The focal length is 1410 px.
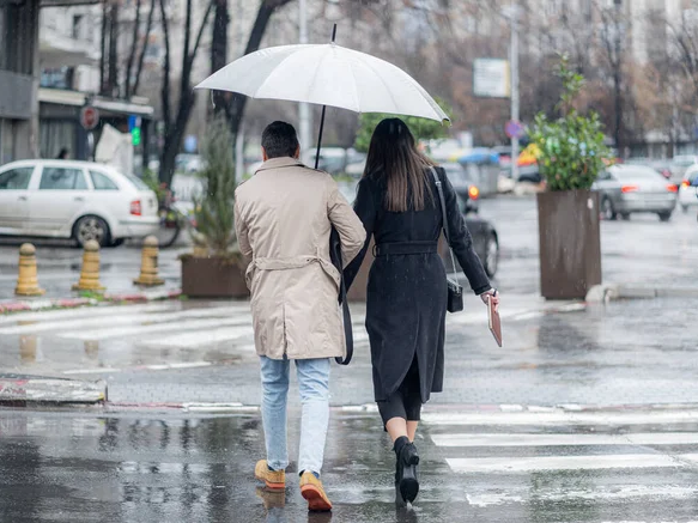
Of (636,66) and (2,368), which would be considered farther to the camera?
(636,66)

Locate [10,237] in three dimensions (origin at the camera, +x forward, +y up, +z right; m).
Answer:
(25.72, 0.44, -6.19)

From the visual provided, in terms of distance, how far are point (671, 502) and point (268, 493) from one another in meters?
1.84

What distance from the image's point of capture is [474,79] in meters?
70.1

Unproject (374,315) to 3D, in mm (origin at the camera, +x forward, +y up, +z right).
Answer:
(6609, -253, 118)

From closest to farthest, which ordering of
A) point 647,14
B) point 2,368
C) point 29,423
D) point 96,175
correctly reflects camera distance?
point 29,423 < point 2,368 < point 96,175 < point 647,14

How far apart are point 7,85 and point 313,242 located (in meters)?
25.6

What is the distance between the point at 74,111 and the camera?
37.8 meters

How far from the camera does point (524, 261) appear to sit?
79.5 ft

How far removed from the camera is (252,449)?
7.74m

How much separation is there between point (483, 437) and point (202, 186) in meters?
9.15

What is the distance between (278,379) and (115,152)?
28.8 m

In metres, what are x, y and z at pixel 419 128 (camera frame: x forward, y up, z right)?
(32.06, 3.03, 1.61)

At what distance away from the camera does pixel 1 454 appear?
24.0 feet

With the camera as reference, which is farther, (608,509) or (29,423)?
(29,423)

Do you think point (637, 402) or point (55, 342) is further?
point (55, 342)

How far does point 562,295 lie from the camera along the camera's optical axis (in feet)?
55.1

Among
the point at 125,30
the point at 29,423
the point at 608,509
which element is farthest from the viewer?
the point at 125,30

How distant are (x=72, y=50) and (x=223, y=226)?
25285mm

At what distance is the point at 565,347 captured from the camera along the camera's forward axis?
12621 mm

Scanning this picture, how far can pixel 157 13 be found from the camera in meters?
60.1

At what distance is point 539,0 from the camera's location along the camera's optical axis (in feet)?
203

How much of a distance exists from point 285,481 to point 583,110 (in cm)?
6230
